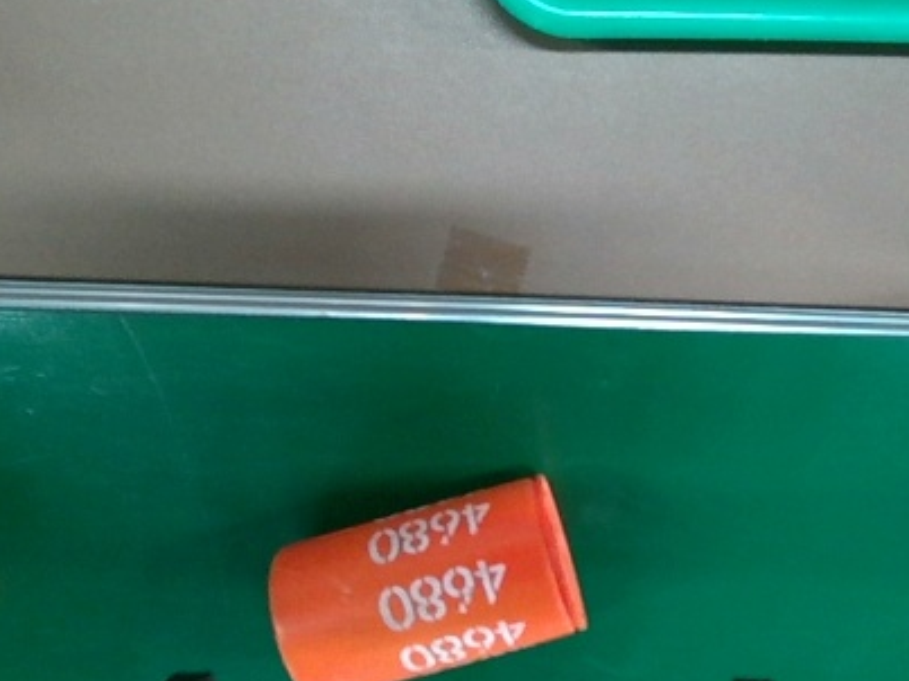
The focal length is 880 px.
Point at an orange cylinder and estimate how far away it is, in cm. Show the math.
Pixel: (427, 587)
Edge pixels: (276, 633), (568, 550)
Size in pixels = sqrt((568 - 276)^2 + (633 - 550)^2) = 304 px
Real size ≈ 8.2 cm
Depth = focal length * real size / size in pixels = 880 * 8.2 / 304 = 23.7 cm
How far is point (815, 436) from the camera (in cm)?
26.8
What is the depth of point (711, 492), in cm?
27.1
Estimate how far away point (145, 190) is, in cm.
29.4
